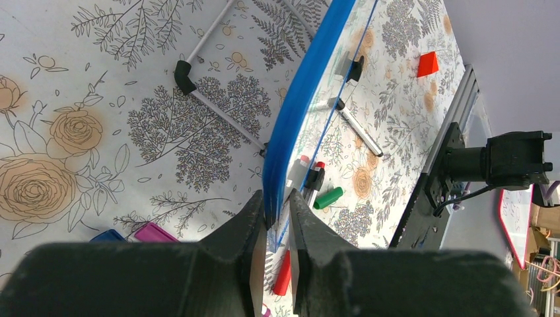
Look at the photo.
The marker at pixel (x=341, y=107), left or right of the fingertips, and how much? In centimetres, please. Right by 7.3 cm.
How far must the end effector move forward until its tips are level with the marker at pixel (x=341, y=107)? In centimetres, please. Roughly 18.6 cm.
